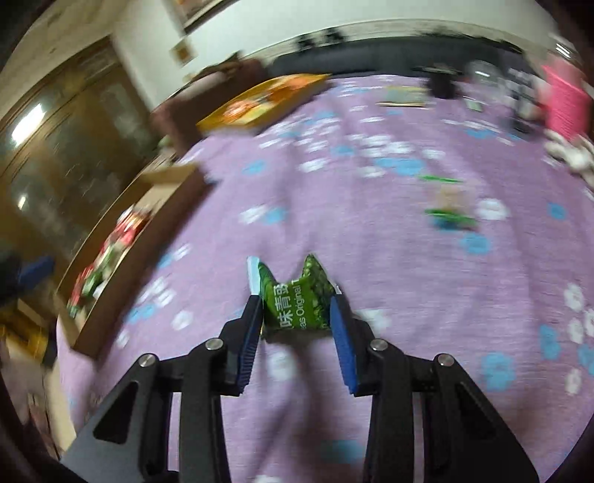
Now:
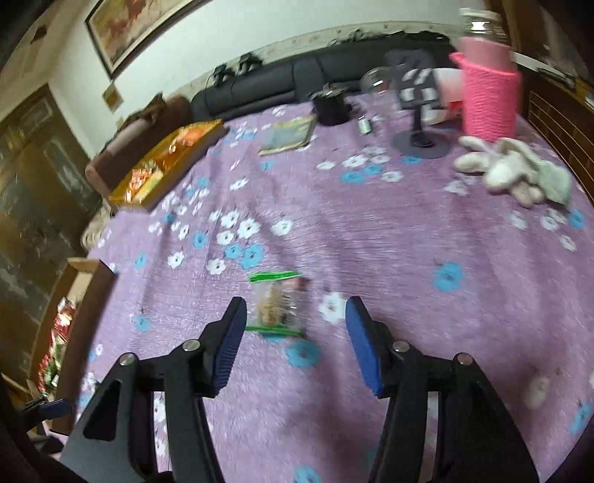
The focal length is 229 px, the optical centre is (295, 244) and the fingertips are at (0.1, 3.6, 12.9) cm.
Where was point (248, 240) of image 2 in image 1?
[402, 155]
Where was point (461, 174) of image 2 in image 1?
[550, 156]
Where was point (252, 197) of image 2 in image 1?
[392, 129]
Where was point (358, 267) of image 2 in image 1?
[500, 189]
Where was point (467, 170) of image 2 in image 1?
[555, 154]
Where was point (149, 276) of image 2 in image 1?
[275, 176]
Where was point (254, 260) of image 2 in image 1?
[414, 169]
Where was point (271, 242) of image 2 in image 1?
[426, 160]
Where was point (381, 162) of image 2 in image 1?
[493, 131]
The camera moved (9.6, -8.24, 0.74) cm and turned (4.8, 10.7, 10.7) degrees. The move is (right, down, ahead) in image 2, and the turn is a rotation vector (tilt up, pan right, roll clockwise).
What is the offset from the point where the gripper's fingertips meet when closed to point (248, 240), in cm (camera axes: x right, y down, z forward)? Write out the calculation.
In image 1: (402, 155)
Lens distortion: too large to triangulate
Depth ~ 21.5 cm
Right of the camera = (x - centre x) * depth / focal length = (248 - 295) * 21.5 / 229 = -4.4 cm
Down from the camera = (y - centre y) * depth / focal length = (240 - 244) * 21.5 / 229 = -0.4 cm
Offset = (right, down, depth) - fingertips = (-4.4, -0.4, 21.5) - (0.1, 3.6, 12.9) = (-4.5, -4.0, 8.6) cm
Would the fingertips close on that exact spot? no
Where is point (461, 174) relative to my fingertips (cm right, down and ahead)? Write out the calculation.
In image 1: (550, 156)
Lens distortion: too large to triangulate
Depth ~ 18.0 cm
Right of the camera ~ 17.1 cm
Down from the camera ~ -7.2 cm
Offset = (right, down, depth) - fingertips = (17.1, -7.2, 18.0) - (0.1, 3.6, 12.9) = (17.0, -10.8, 5.1) cm
Would the fingertips close on that exact spot? no
